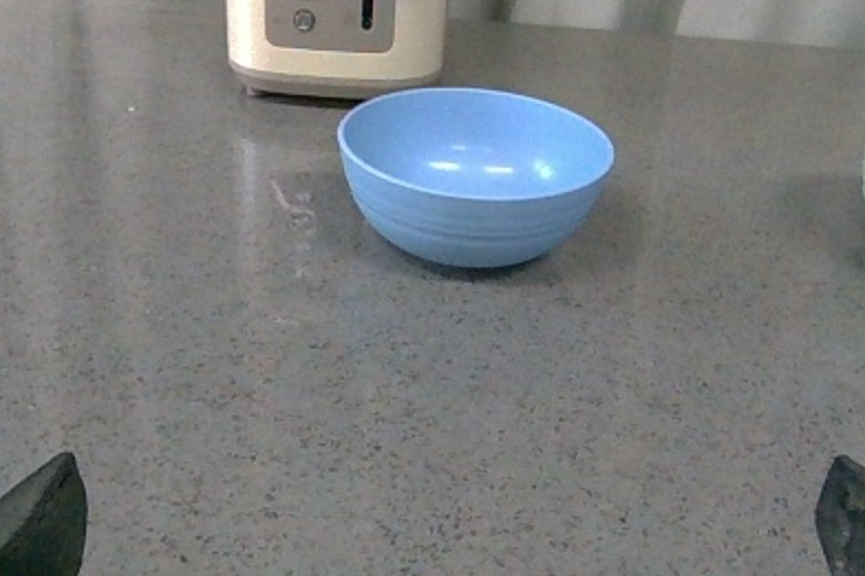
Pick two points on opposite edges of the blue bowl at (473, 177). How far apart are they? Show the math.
Real size ≈ 11.6 cm
Opposite edges: (347, 178), (605, 178)
Size in the image = 605 - 347 = 258 px
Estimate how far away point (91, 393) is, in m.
0.34
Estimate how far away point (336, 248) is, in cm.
44.5
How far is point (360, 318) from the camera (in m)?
0.39
